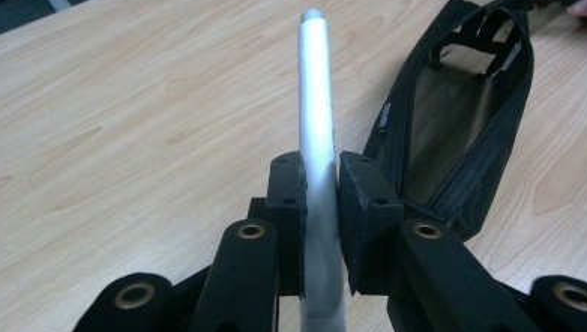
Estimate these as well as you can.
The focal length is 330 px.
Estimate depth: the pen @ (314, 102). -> Maybe 115 mm.
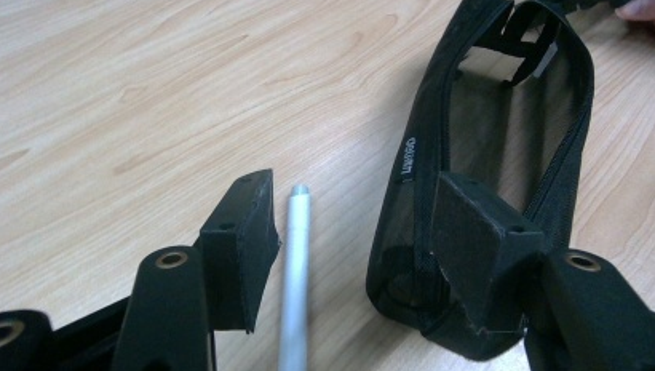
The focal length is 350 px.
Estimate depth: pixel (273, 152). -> Maybe 224 mm.
